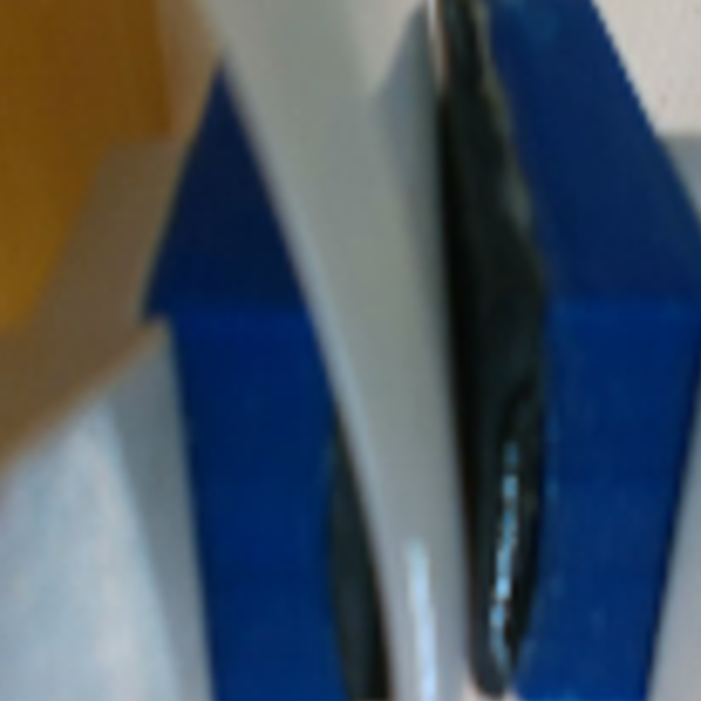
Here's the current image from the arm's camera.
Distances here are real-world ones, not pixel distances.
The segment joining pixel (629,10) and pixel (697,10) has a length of 2.6 centimeters.
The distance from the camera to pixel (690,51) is 32.6 centimeters.
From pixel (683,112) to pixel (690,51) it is 1.9 centimeters.
